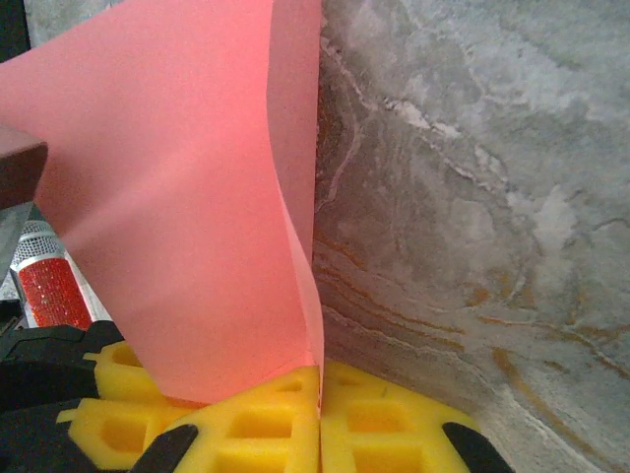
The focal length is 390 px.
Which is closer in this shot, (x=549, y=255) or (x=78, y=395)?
(x=549, y=255)

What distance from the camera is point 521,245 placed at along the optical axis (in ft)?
0.21

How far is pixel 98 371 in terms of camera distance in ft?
0.34

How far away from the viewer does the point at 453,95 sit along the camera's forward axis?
6.8cm

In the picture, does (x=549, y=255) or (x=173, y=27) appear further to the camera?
(x=173, y=27)

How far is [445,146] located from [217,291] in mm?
65

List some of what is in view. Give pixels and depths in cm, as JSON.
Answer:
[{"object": "paper", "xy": [177, 197], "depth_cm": 9.5}, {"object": "marble table", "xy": [472, 197], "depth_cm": 7.0}]

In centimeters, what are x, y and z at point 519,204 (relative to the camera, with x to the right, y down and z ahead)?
(3.4, -0.5, 6.4)

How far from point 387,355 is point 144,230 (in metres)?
0.07

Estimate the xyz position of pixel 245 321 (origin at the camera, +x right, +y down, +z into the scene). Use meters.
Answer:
(-0.019, 0.023, 0.102)

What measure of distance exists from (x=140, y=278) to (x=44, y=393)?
1.58 inches

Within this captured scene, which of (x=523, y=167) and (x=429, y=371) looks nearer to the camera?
(x=523, y=167)

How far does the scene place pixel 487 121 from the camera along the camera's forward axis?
6.5 centimetres

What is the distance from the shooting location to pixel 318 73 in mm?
87

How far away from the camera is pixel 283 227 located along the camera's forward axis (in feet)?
0.31

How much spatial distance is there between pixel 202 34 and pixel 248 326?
2.85 inches

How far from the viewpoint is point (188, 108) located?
91 mm

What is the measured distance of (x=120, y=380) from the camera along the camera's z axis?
0.345 ft
